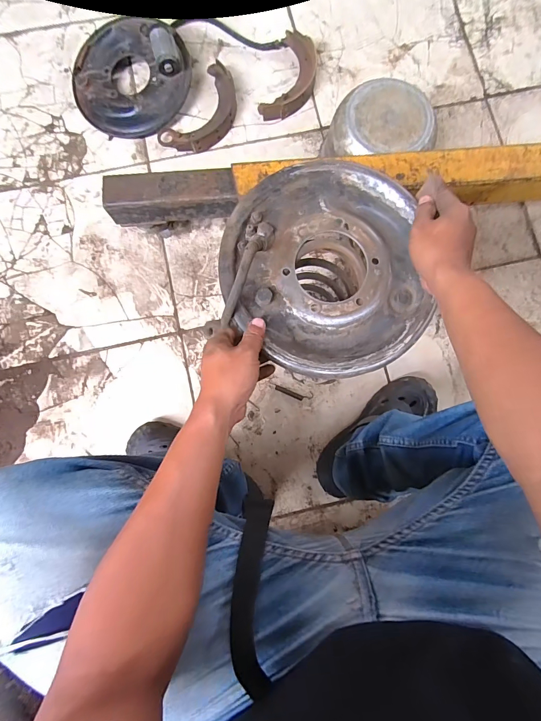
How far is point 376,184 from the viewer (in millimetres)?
442

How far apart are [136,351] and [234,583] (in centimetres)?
53.4

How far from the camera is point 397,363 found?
72.8 centimetres

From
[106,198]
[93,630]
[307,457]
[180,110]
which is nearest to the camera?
[93,630]

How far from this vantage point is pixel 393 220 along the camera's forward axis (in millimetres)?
449

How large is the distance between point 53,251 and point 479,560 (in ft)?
2.95

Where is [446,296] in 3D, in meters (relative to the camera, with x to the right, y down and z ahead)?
(0.176, -0.064, 0.350)

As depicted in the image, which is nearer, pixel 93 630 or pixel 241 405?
pixel 93 630

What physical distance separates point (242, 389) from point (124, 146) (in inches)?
28.83

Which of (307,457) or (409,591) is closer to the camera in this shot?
(409,591)

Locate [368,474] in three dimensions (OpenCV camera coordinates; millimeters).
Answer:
(157, 182, 562)

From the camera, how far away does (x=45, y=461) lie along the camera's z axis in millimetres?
316

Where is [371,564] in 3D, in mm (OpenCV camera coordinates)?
(99, 201, 346)

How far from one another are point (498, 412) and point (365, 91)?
26.38 inches

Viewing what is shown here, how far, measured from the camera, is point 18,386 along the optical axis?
727 mm

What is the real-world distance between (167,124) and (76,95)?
215 millimetres

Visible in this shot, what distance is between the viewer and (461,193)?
0.62 meters

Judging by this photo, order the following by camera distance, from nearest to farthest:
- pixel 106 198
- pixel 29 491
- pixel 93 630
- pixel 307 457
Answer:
pixel 93 630 < pixel 29 491 < pixel 106 198 < pixel 307 457

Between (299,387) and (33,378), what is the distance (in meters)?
0.56

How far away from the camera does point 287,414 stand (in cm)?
71.3

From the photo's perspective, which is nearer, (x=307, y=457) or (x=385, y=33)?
(x=307, y=457)

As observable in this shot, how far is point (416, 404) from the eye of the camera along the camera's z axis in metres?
0.66

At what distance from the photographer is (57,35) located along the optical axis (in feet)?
2.67
